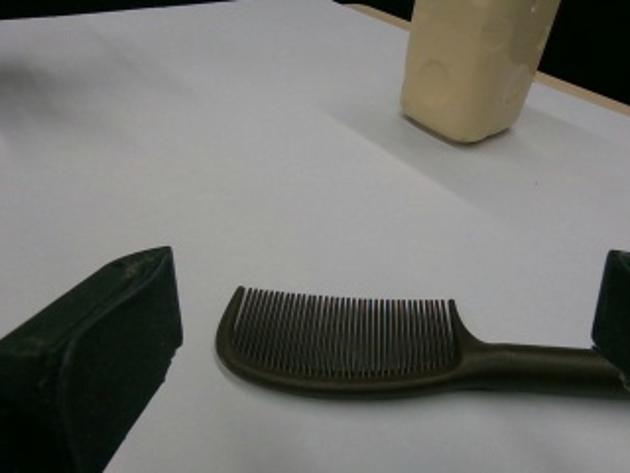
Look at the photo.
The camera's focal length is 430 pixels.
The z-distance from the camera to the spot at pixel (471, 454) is 153 mm.
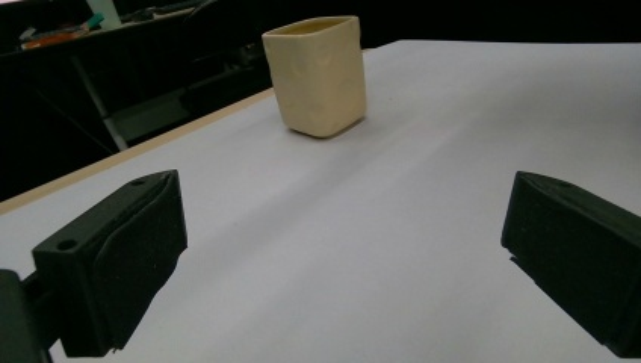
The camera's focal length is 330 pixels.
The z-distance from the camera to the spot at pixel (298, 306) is 192 mm.
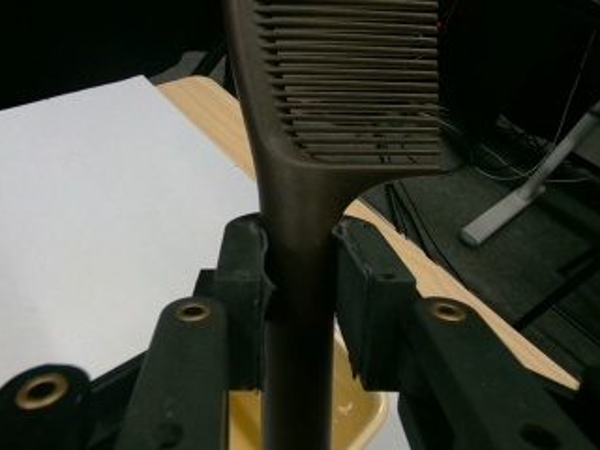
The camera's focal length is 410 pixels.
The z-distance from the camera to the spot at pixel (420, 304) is 74 mm.
